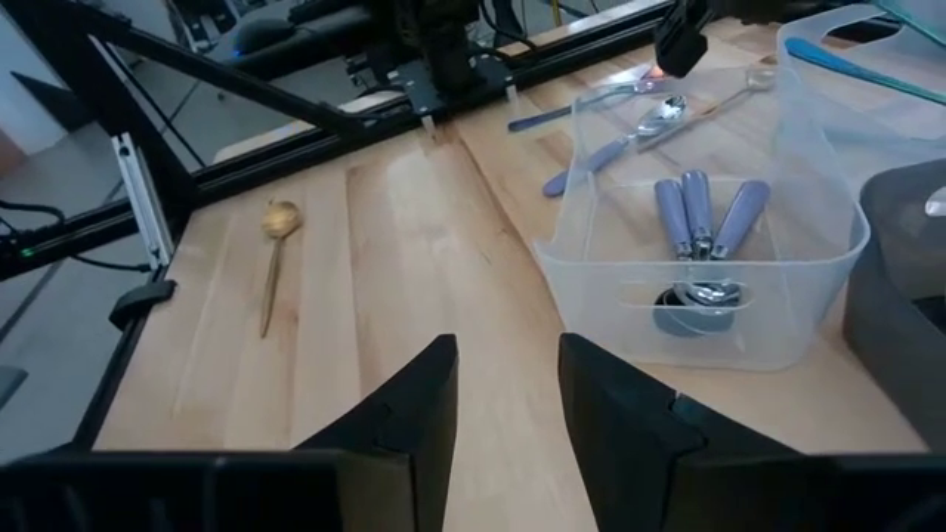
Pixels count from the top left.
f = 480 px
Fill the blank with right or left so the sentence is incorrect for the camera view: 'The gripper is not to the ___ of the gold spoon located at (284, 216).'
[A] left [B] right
[B]
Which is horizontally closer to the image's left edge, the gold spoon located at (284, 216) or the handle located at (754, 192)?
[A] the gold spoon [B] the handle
[A]
